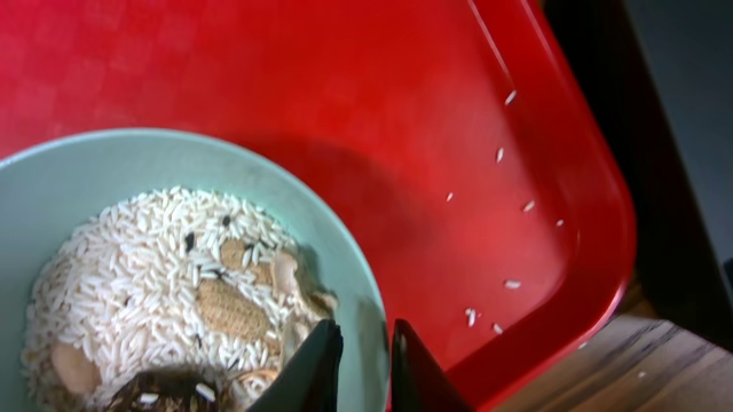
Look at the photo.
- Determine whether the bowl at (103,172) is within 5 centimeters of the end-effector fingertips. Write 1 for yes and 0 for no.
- 0
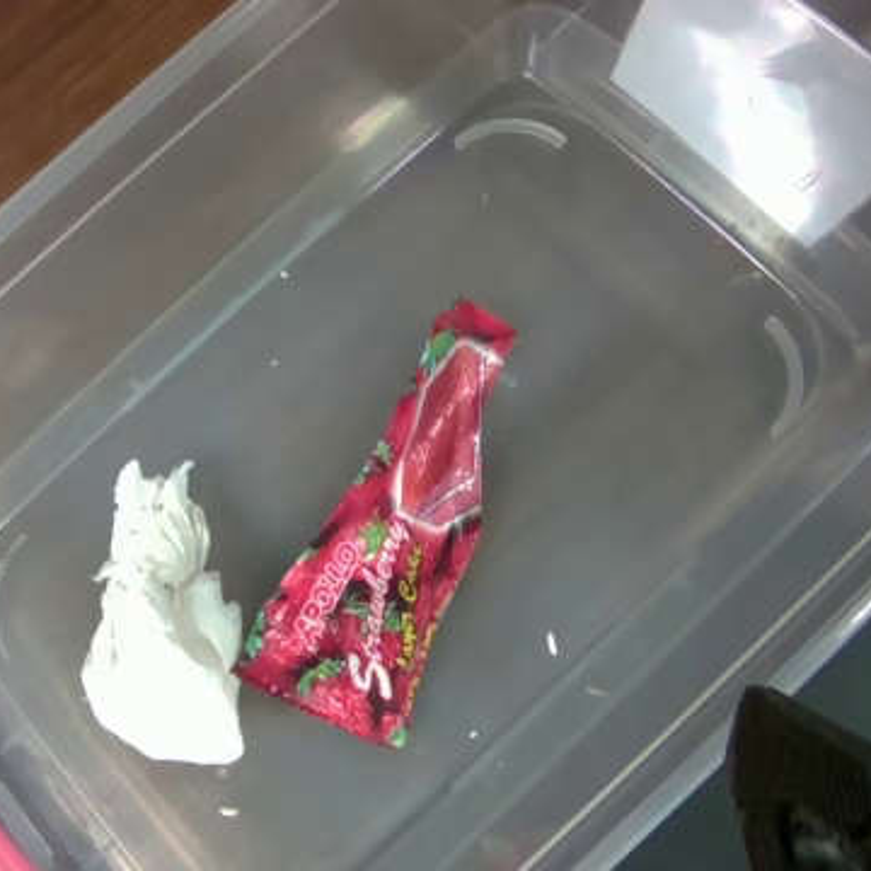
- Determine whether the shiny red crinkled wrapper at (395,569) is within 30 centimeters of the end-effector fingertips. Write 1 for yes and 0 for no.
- 1
